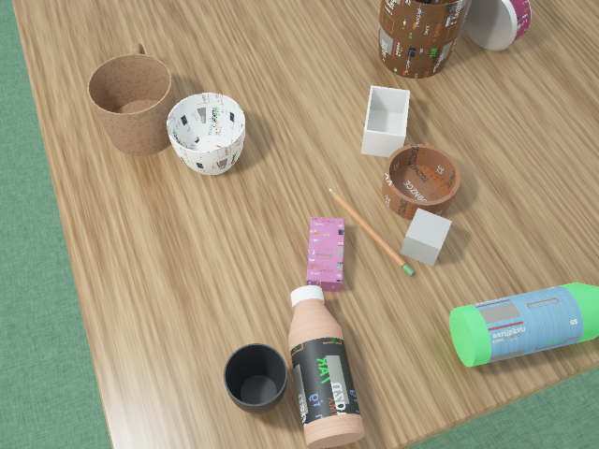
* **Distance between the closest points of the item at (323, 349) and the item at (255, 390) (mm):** 9 millimetres
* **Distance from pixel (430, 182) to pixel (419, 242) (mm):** 101 millimetres
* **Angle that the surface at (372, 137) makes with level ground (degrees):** 90 deg
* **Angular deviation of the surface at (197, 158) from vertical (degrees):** 4 deg
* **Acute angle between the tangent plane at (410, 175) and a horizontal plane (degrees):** 0 deg
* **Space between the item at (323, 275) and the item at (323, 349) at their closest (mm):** 10 millimetres
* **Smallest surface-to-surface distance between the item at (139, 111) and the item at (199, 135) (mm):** 5 millimetres
